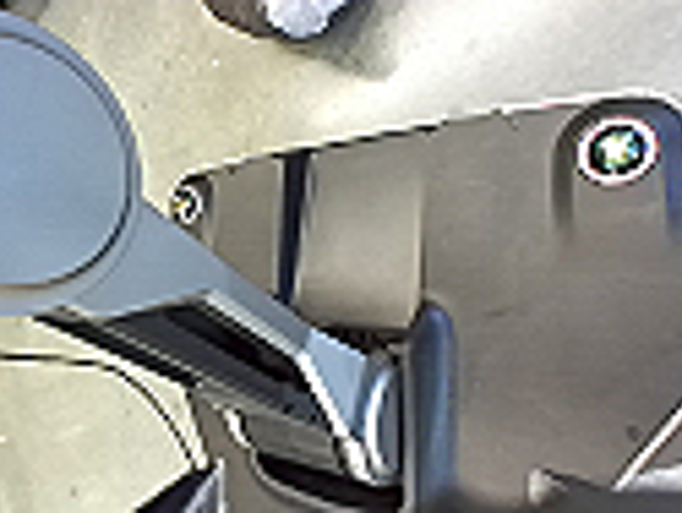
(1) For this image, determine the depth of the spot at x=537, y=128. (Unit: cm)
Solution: 46.0 cm
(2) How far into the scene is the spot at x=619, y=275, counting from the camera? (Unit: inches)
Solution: 16.6 in
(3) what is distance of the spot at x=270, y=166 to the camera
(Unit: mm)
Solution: 653 mm
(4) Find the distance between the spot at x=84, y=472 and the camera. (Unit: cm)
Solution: 147.2 cm
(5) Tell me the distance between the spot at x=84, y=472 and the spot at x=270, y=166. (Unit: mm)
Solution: 1332 mm
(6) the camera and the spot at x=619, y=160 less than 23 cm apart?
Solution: no
